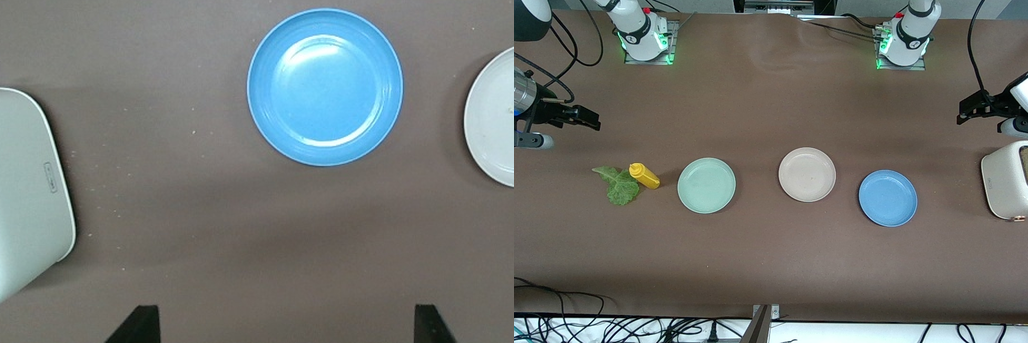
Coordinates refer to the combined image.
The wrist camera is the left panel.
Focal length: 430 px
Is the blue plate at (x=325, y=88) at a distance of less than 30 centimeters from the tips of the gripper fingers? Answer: No.
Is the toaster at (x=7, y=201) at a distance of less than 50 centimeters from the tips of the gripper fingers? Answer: Yes.
